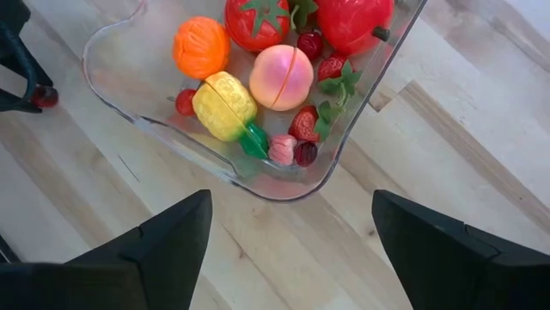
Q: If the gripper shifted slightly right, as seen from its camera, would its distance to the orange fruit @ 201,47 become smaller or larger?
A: larger
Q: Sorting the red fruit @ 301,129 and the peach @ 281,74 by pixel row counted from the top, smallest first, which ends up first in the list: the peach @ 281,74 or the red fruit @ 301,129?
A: the peach
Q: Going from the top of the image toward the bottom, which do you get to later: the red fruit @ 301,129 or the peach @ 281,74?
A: the red fruit
